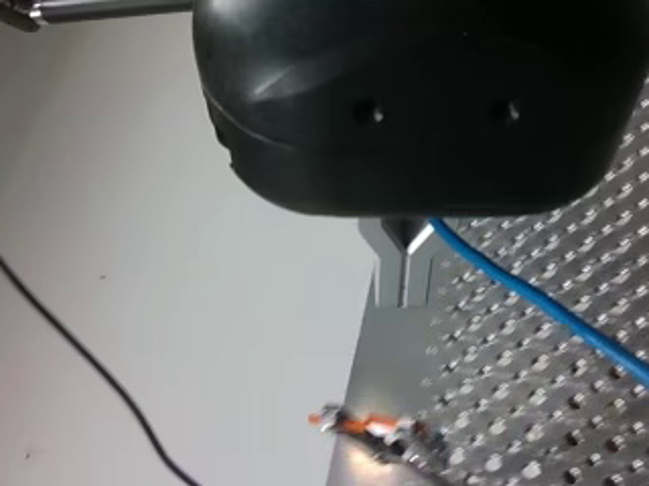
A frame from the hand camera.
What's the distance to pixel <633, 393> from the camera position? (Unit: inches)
about 12.7 in
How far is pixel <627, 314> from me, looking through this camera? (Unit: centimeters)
about 34.3 cm
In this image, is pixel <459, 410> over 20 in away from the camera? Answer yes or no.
no
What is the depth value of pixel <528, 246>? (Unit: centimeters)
about 38.5 cm
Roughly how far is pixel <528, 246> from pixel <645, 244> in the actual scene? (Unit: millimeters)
about 67 mm
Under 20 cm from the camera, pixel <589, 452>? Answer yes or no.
no
